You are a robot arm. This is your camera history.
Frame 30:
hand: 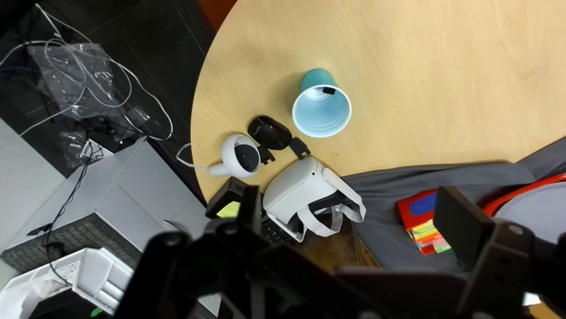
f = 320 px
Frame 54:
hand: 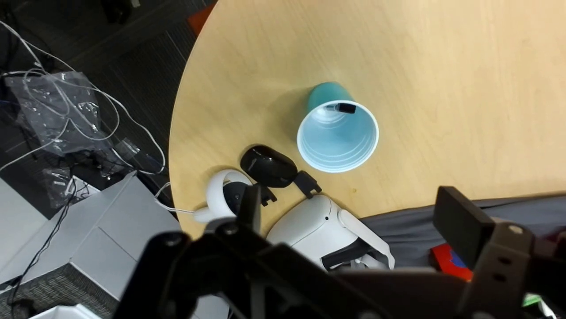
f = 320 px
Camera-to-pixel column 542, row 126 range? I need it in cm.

49.3

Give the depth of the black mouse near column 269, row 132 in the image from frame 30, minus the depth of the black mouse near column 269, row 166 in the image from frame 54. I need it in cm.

14.3

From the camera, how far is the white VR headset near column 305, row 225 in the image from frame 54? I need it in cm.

51.6

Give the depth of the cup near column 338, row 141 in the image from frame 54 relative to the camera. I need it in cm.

44.0

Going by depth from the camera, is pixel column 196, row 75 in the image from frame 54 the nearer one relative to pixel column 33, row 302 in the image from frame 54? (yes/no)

yes

